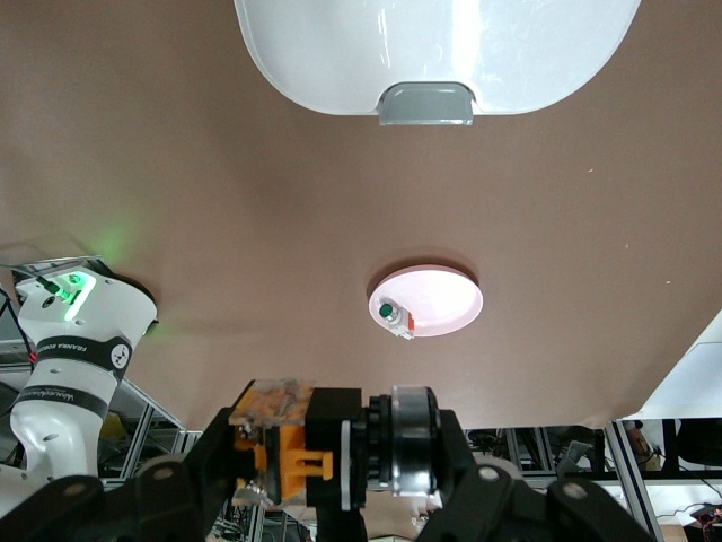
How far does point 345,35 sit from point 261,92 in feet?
0.708

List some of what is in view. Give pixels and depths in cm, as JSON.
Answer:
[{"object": "orange switch", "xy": [296, 457], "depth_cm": 13.0}]

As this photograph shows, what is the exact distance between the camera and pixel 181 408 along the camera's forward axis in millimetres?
1113

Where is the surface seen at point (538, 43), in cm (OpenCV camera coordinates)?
(10.6, -14.1, 26.4)

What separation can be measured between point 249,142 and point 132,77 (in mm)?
130

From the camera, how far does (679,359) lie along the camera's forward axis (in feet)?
2.851

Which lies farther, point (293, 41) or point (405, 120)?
point (405, 120)

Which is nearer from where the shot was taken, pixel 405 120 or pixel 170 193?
pixel 405 120

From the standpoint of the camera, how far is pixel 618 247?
62.1 centimetres

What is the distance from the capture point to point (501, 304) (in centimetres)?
73.2

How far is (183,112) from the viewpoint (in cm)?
47.1

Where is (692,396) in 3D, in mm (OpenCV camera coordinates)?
(785, 290, 1038)

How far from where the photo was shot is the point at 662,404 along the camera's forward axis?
1.078 metres

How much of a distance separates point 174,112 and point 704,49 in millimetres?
532

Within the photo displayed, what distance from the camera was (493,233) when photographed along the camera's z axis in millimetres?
604

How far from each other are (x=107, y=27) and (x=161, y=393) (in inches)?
33.80

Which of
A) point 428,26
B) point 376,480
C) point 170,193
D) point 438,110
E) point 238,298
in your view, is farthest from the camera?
point 238,298

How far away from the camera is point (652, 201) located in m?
0.553
